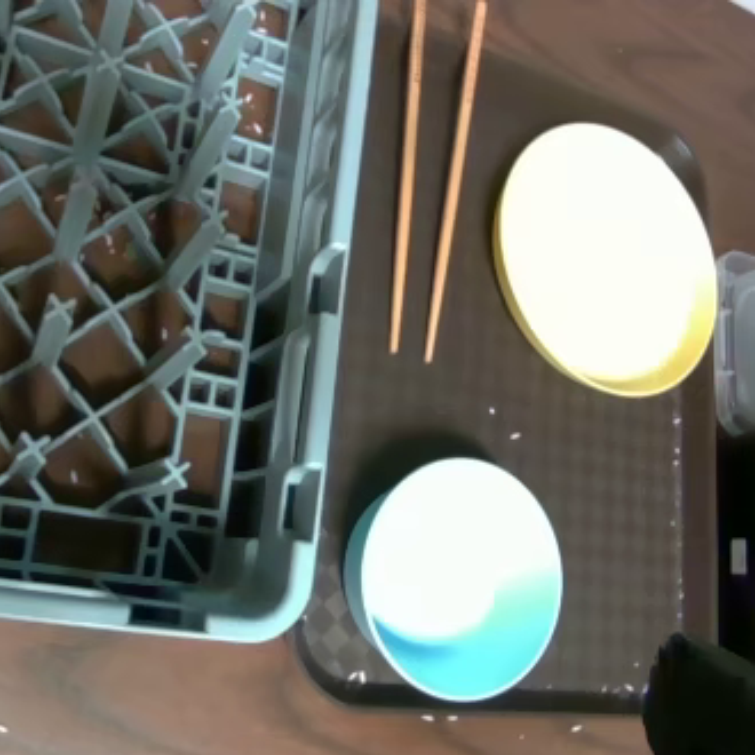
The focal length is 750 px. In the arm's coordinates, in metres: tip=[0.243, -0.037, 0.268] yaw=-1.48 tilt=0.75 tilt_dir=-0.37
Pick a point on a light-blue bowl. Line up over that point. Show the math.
Light-blue bowl: at (465, 666)
Going straight down, the gripper lands at: (78, 600)
Offset right in the image: about 0.211 m
Offset up in the image: about -0.039 m
Image right, in the arm's axes = (cos(yaw), sin(yaw)) = (cos(-1.48), sin(-1.48)) = (0.091, -0.996)
Image up, in the arm's axes = (-sin(yaw), cos(yaw)) = (0.996, 0.091)
Move = offset right * image right + offset up * image up = 0.211 * (0.091, -0.996) + (-0.039) * (0.996, 0.091) = (-0.020, -0.214) m
New position = tip + move = (0.243, -0.037) + (-0.020, -0.214) = (0.223, -0.251) m
Length of the move = sqrt((-0.020)^2 + (-0.214)^2) = 0.215 m
Lined up before the move (within 0.02 m)? 0.215 >= 0.02, so no
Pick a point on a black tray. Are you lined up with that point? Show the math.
Black tray: at (612, 456)
Going straight down, the gripper lands at: (78, 600)
Offset right in the image: about 0.344 m
Offset up in the image: about 0.083 m
Image right, in the arm's axes = (cos(yaw), sin(yaw)) = (cos(-1.48), sin(-1.48)) = (0.091, -0.996)
Image up, in the arm's axes = (-sin(yaw), cos(yaw)) = (0.996, 0.091)
Move = offset right * image right + offset up * image up = 0.344 * (0.091, -0.996) + 0.083 * (0.996, 0.091) = (0.114, -0.335) m
New position = tip + move = (0.243, -0.037) + (0.114, -0.335) = (0.357, -0.372) m
Length of the move = sqrt(0.114^2 + (-0.335)^2) = 0.354 m
Lined up (within 0.02 m)? 0.354 >= 0.02, so no
